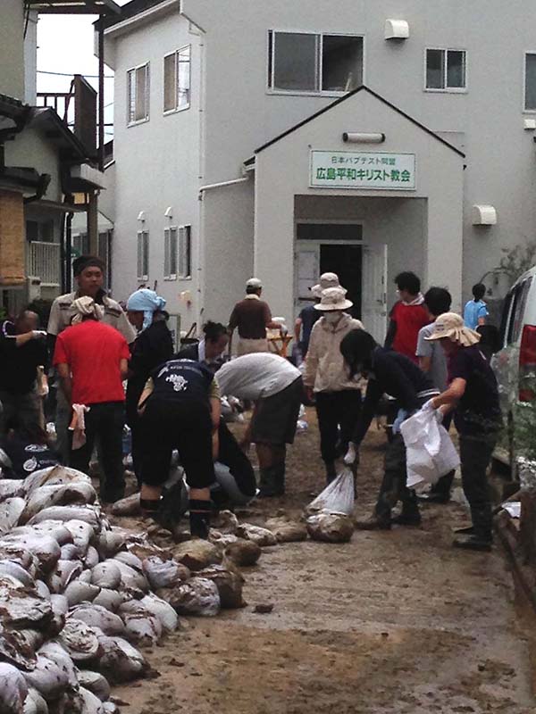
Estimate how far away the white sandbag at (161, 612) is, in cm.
814.1
